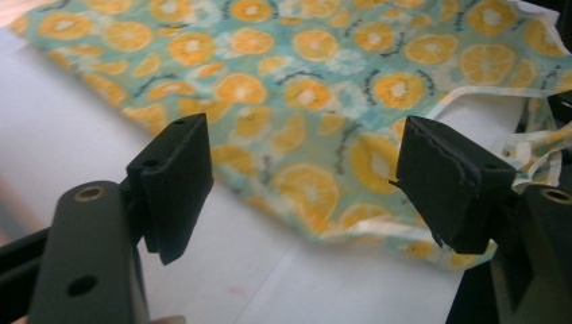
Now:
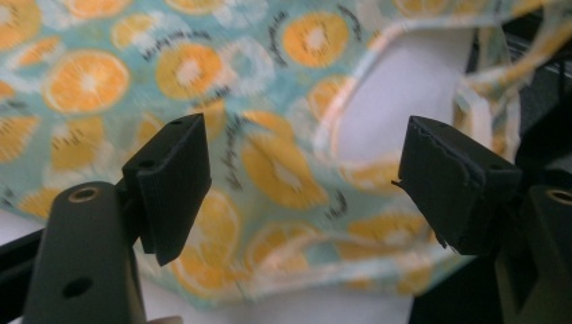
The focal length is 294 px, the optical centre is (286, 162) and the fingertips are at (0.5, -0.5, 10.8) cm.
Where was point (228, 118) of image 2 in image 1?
[347, 122]
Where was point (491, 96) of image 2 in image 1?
[535, 151]
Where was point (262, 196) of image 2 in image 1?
[357, 181]
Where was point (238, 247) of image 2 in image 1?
[335, 212]
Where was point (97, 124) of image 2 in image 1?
[264, 111]
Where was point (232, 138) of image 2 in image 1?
[346, 136]
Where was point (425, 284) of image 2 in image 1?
[472, 259]
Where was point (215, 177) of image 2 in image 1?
[326, 163]
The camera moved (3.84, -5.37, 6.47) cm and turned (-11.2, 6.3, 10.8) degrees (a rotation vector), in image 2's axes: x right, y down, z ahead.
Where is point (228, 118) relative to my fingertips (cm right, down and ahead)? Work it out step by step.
Match in image 1: (347, 122)
Lens distortion: small
With the camera's turn undone = (347, 122) rotated by (11.2, -6.3, -10.8) degrees = (302, 54)
Parallax in x = 302 − 228 = 74 px
Pixels from centre = 302 − 286 = 16 px
Depth = (focal length × move right − pixels from centre × move ahead) / parallax = (294 × 3.84 − 16 × 6.47) / 74 = (1128.96 − 103.52) / 74 = 1025.44 / 74 = 13.9 cm
Right of the camera = (x − centre x) × depth / focal length = (228 − 286) × 13.9 / 294 = -2.7 cm
Down from the camera = (y − centre y) × depth / focal length = (118 − 162) × 13.9 / 294 = -2.1 cm
From the fingertips = (right, down, depth) − fingertips = (-2.7, -2.1, 13.9) − (0.5, -0.5, 10.8) = (-3.2, -1.6, 3.1) cm
Between the fingers? no
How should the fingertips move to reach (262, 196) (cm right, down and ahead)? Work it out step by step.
Match in image 1: (357, 181)
Lens distortion: small
With the camera's turn undone = (357, 181) rotated by (11.2, -6.3, -10.8) degrees = (321, 113)
Parallax in y = 113 − 196 = -83 px
Pixels from centre = 113 − 162 = -49 px
Depth = (focal length × move down − pixels from centre × move ahead) / parallax = (294 × (-5.37) − (-49) × 6.47) / (-83) = (-1578.78 − (-317.03)) / (-83) = -1261.75 / (-83) = 15.2 cm
Right of the camera = (x − centre x) × depth / focal length = (262 − 286) × 15.2 / 294 = -1.2 cm
Down from the camera = (y − centre y) × depth / focal length = (196 − 162) × 15.2 / 294 = 1.8 cm
From the fingertips = (right, down, depth) − fingertips = (-1.2, 1.8, 15.2) − (0.5, -0.5, 10.8) = (-1.7, 2.3, 4.4) cm
Between the fingers? no
